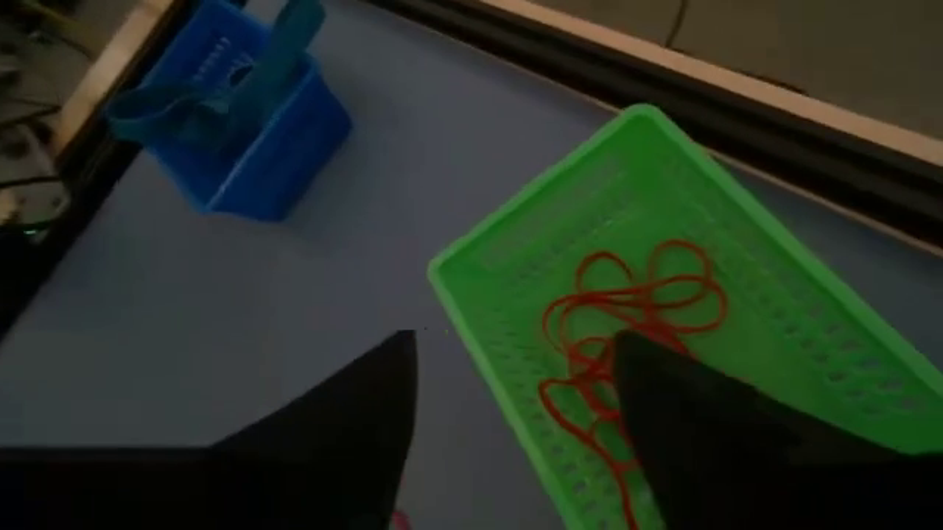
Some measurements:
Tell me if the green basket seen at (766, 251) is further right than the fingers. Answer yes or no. yes
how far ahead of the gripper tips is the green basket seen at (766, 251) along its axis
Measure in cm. About 5.8 cm along the axis.
